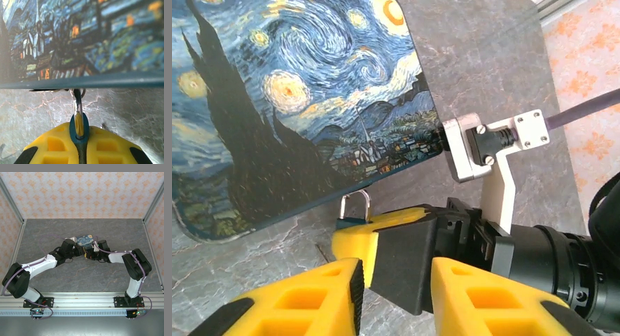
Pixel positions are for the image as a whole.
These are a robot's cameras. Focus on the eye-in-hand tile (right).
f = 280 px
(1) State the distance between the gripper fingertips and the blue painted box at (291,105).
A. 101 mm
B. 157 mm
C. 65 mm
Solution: A. 101 mm
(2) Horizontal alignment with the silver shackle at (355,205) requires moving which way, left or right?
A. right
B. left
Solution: B. left
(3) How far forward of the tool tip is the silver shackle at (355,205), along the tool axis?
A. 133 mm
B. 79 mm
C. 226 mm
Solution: A. 133 mm
